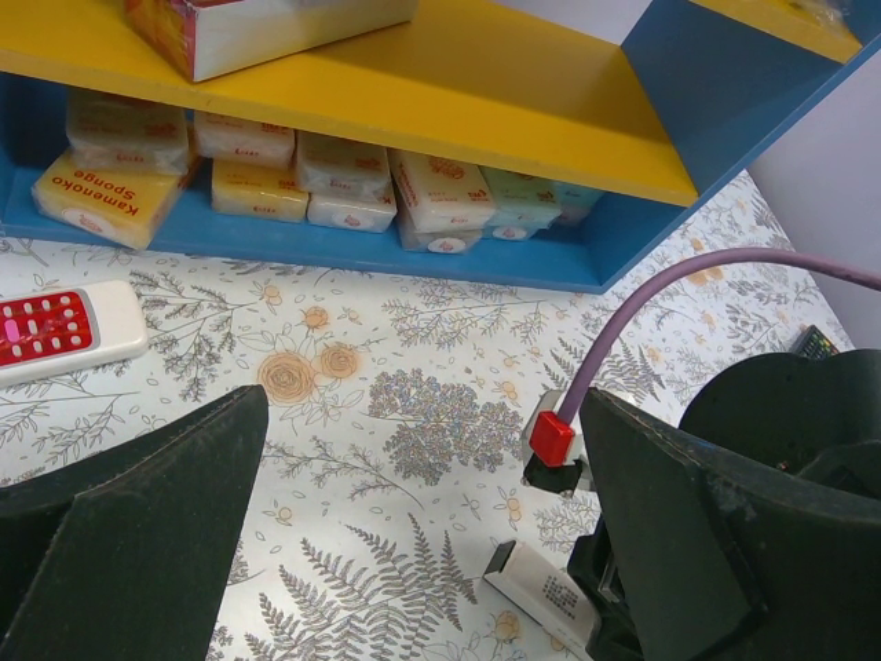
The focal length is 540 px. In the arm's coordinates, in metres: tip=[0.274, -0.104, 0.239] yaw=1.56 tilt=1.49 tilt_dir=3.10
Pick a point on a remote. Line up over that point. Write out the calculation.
Remote: pixel (540, 591)
Going straight down, the gripper lands at: (280, 561)
Gap right in the picture ≈ 0.159 m
Gap up in the picture ≈ -0.010 m
Picture right, in the arm's axes = (cos(yaw), sin(yaw)) = (cos(1.56), sin(1.56)) = (0.011, 1.000)
Picture up, in the arm's axes = (-sin(yaw), cos(yaw)) = (-1.000, 0.011)
Move = gap right × picture right + gap up × picture up = 0.159 × (0.011, 1.000) + (-0.010) × (-1.000, 0.011) = (0.012, 0.159) m
Target = tip + move = (0.274, -0.104) + (0.012, 0.159) = (0.286, 0.055) m
Distance to move = √(0.012² + 0.159²) = 0.159 m
Already lined up (within 0.02 m)? 0.159 ≥ 0.02, so no
